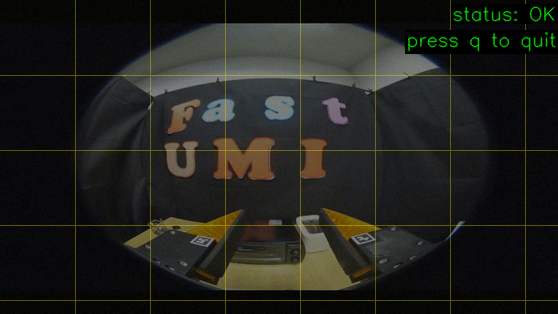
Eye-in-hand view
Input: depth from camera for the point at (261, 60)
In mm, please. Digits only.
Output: 1276
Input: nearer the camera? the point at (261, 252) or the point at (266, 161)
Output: point at (261, 252)
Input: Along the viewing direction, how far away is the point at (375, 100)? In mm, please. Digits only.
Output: 974
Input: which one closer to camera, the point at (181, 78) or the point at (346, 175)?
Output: point at (346, 175)
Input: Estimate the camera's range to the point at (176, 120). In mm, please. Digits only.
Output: 789
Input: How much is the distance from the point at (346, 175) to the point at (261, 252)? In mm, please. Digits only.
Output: 777
